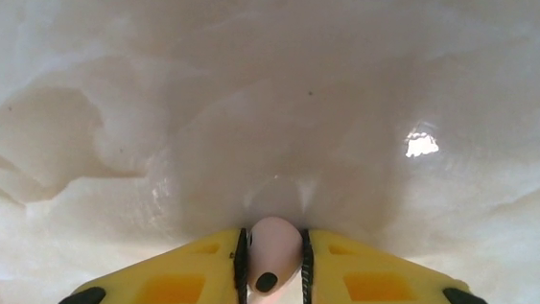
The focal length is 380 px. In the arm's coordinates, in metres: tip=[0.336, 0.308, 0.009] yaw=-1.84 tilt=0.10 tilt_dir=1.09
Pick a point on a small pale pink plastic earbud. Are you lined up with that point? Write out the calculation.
Small pale pink plastic earbud: at (274, 241)
Spot straight below the gripper: (276, 248)
Gap right in the image ≈ 0.001 m
Gap up in the image ≈ 0.008 m
Image right, in the arm's axes = (cos(yaw), sin(yaw)) = (cos(-1.84), sin(-1.84)) = (-0.266, -0.964)
Image up, in the arm's axes = (-sin(yaw), cos(yaw)) = (0.964, -0.266)
Move = gap right × image right + gap up × image up = 0.001 × (-0.266, -0.964) + 0.008 × (0.964, -0.266) = (0.007, -0.003) m
Target = tip + move = (0.336, 0.308) + (0.007, -0.003) = (0.343, 0.305) m
Length of the move = √(0.007² + (-0.003)²) = 0.008 m
Lined up (within 0.02 m)? 0.008 < 0.02, so yes
